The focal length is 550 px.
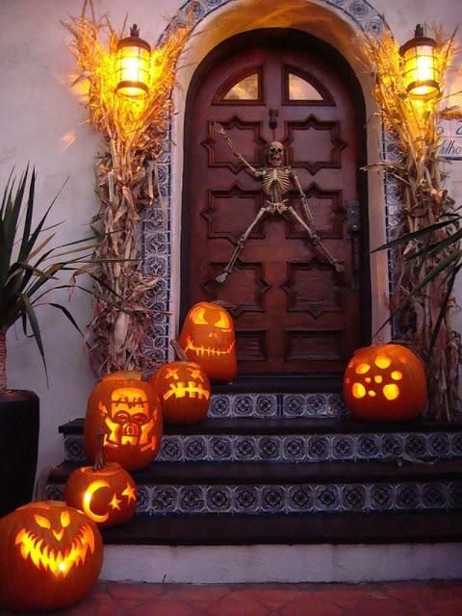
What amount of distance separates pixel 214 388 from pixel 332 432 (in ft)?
2.47

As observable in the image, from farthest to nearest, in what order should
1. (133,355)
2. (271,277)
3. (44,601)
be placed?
(271,277) > (133,355) > (44,601)

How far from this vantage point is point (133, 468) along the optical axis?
2408 mm

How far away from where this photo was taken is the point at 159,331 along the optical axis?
3.29 meters

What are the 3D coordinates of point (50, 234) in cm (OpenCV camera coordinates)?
(-112, -46, 340)

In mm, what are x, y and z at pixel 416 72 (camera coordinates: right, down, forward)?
(1083, -1375, 3191)

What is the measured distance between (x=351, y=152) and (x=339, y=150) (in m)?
0.09

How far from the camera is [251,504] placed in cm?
231

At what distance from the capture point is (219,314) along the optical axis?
3.17 metres

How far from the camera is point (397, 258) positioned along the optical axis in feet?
10.9

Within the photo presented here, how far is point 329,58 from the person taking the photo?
3879 millimetres

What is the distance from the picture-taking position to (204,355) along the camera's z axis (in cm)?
309

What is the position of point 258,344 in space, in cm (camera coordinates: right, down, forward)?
(18, 24, 367)

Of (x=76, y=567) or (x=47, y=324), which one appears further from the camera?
(x=47, y=324)

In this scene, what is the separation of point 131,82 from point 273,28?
1.30 meters

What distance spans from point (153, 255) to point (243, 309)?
2.38 feet

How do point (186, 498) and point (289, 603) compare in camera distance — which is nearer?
point (289, 603)

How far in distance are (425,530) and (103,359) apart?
191 cm

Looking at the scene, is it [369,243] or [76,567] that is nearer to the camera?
[76,567]

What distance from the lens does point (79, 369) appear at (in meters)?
3.30

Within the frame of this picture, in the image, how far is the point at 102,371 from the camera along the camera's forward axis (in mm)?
3123

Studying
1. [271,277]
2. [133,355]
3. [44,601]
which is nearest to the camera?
[44,601]

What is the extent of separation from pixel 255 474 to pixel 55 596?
3.04 feet
